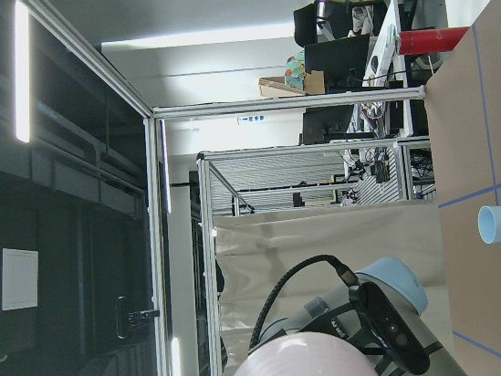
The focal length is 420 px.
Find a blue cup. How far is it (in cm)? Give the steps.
Pixel: (494, 232)
Opposite edges: (493, 206), (493, 242)
Size in the image = 242 - 206 = 36 px
Physical size ≈ 6.8 cm
Distance from the camera = focal length · physical size / size in the image = 420 · 6.8 / 36 = 79.3 cm
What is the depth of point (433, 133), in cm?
134.0
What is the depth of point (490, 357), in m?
1.06
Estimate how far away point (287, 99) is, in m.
1.38
